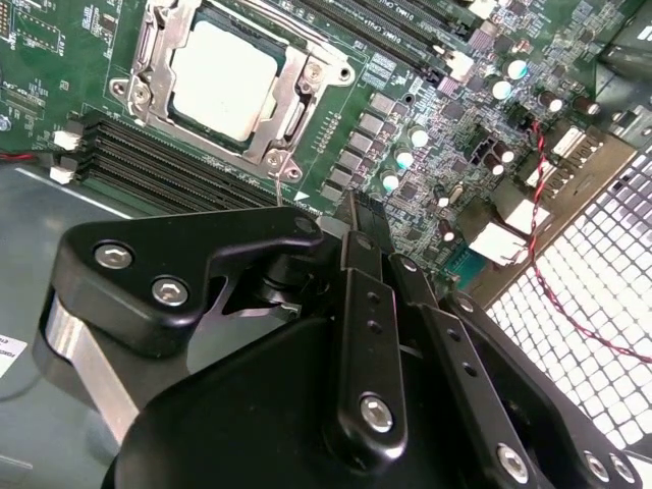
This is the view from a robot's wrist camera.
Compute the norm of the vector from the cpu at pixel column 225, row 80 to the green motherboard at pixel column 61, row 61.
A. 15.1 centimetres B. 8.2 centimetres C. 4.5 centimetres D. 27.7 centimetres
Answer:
B
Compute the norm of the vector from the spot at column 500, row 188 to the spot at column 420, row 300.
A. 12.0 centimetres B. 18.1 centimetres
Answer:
A
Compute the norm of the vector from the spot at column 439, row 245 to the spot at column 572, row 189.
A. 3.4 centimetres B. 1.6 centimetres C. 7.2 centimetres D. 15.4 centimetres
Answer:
C
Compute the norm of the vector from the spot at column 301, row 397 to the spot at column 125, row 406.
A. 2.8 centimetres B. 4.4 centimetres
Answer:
A
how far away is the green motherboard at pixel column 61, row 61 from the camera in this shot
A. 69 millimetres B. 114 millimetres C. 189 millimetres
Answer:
C
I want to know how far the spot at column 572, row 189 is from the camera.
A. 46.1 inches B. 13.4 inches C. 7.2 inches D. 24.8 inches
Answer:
C
